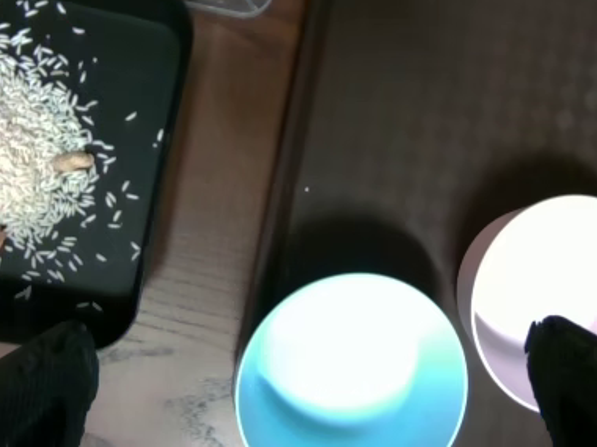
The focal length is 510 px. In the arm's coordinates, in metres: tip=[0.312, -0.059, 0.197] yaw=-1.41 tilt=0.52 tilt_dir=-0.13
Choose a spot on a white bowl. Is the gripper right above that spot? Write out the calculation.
White bowl: pixel (564, 259)
Where the gripper would land: (247, 237)
Gap right in the picture: about 0.194 m
Gap up in the picture: about -0.013 m
Picture right, in the arm's axes = (cos(yaw), sin(yaw)) = (cos(-1.41), sin(-1.41)) = (0.160, -0.987)
Picture up, in the arm's axes = (-sin(yaw), cos(yaw)) = (0.987, 0.160)
Move = gap right * picture right + gap up * picture up = 0.194 * (0.160, -0.987) + (-0.013) * (0.987, 0.160) = (0.018, -0.194) m
New position = tip + move = (0.312, -0.059) + (0.018, -0.194) = (0.330, -0.253) m
Length of the move = sqrt(0.018^2 + (-0.194)^2) = 0.195 m
Lined up (within 0.02 m)? 0.195 >= 0.02, so no
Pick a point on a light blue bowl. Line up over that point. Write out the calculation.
Light blue bowl: pixel (418, 417)
Where the gripper would land: (247, 237)
Gap right in the picture: about 0.094 m
Gap up in the picture: about -0.097 m
Picture right, in the arm's axes = (cos(yaw), sin(yaw)) = (cos(-1.41), sin(-1.41)) = (0.160, -0.987)
Picture up, in the arm's axes = (-sin(yaw), cos(yaw)) = (0.987, 0.160)
Move = gap right * picture right + gap up * picture up = 0.094 * (0.160, -0.987) + (-0.097) * (0.987, 0.160) = (-0.081, -0.108) m
New position = tip + move = (0.312, -0.059) + (-0.081, -0.108) = (0.231, -0.167) m
Length of the move = sqrt((-0.081)^2 + (-0.108)^2) = 0.135 m
Already lined up (within 0.02 m)? 0.135 >= 0.02, so no
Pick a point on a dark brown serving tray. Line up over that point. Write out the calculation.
Dark brown serving tray: pixel (467, 110)
Where the gripper would land: (247, 237)
Gap right in the picture: about 0.134 m
Gap up in the picture: about 0.079 m
Picture right, in the arm's axes = (cos(yaw), sin(yaw)) = (cos(-1.41), sin(-1.41)) = (0.160, -0.987)
Picture up, in the arm's axes = (-sin(yaw), cos(yaw)) = (0.987, 0.160)
Move = gap right * picture right + gap up * picture up = 0.134 * (0.160, -0.987) + 0.079 * (0.987, 0.160) = (0.099, -0.120) m
New position = tip + move = (0.312, -0.059) + (0.099, -0.120) = (0.411, -0.179) m
Length of the move = sqrt(0.099^2 + (-0.120)^2) = 0.156 m
Already lined up (within 0.02 m)? 0.156 >= 0.02, so no
